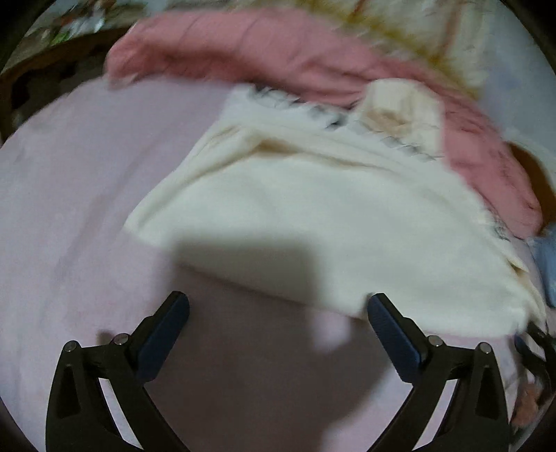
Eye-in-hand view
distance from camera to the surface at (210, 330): 0.096m
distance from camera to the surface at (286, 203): 0.160m
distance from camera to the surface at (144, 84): 0.307m
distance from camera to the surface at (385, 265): 0.141m
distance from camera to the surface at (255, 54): 0.302m
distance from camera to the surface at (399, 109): 0.380m
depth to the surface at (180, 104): 0.254m
